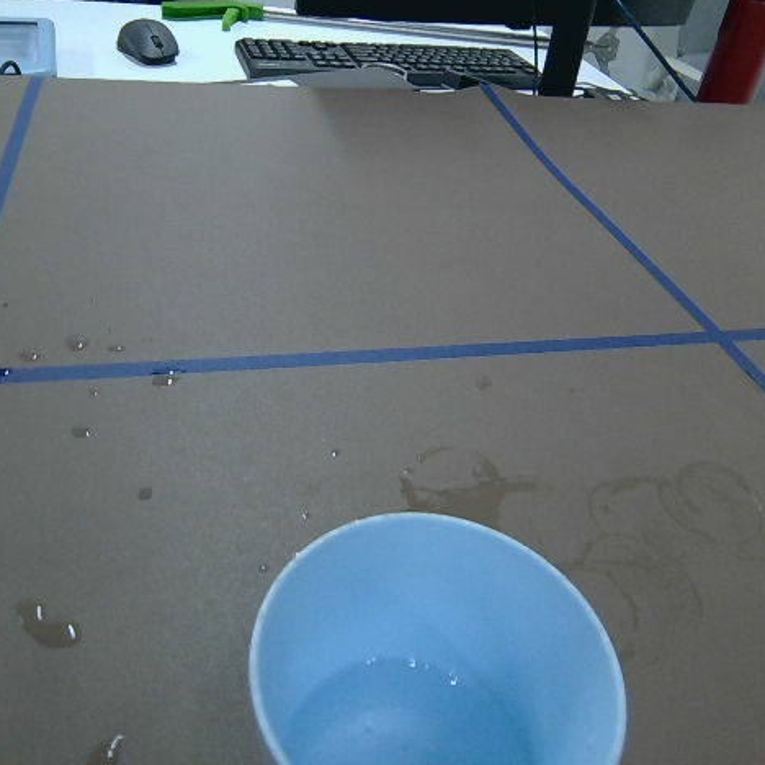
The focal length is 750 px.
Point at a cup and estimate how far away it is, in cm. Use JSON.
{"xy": [419, 638], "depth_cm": 20.4}
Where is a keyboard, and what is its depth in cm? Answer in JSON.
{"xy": [430, 66], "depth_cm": 105.8}
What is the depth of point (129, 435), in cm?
31.1
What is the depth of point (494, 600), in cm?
18.8
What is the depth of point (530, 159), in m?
0.609
